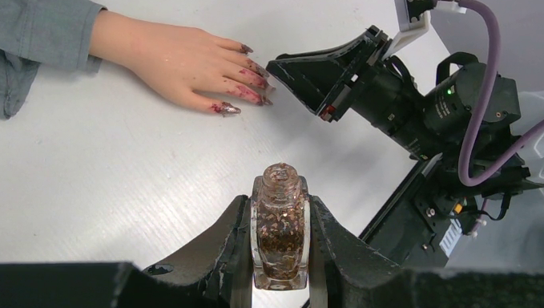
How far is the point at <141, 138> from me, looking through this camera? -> 14.5 inches
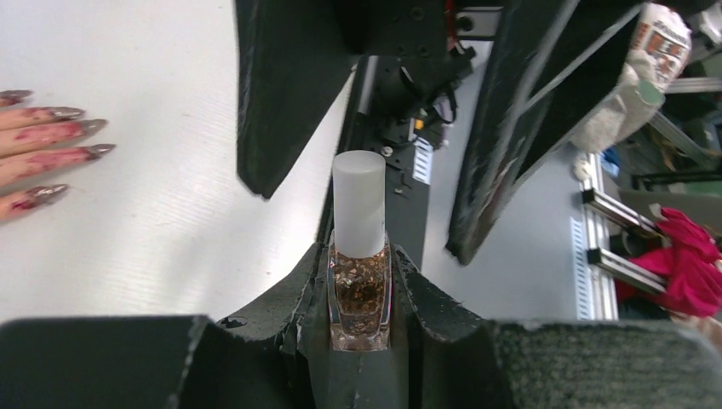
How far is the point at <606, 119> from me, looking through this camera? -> 27.8 inches
